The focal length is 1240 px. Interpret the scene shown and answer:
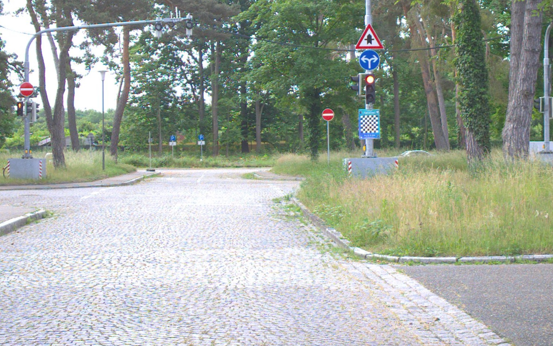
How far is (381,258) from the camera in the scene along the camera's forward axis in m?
17.3

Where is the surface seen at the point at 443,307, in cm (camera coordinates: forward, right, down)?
(1201, 161, 129)

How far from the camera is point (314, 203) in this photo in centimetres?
3098

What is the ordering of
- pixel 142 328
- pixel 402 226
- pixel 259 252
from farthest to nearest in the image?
pixel 402 226
pixel 259 252
pixel 142 328

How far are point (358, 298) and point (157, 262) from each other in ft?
13.8

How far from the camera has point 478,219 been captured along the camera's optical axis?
2035 cm

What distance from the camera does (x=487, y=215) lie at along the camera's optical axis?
20.4 meters

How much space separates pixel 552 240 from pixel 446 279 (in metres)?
3.00

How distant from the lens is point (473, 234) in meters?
17.5

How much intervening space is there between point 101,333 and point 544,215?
949cm

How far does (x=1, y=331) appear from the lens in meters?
10.2

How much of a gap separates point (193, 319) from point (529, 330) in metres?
2.82

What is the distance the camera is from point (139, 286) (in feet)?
43.1

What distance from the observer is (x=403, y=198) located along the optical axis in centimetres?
1954

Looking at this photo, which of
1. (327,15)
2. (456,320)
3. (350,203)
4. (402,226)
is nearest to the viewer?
(456,320)

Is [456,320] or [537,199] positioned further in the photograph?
[537,199]

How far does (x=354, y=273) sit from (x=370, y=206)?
5047 millimetres

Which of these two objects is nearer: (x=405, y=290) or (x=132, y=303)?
(x=132, y=303)

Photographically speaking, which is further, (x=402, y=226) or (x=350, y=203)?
(x=350, y=203)

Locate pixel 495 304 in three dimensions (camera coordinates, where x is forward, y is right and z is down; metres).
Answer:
(12.02, 2.11, 1.26)

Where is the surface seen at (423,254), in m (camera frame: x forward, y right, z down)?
(16.98, 2.00, 1.11)

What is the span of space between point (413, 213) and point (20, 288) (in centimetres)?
713

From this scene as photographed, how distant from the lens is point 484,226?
17442 millimetres
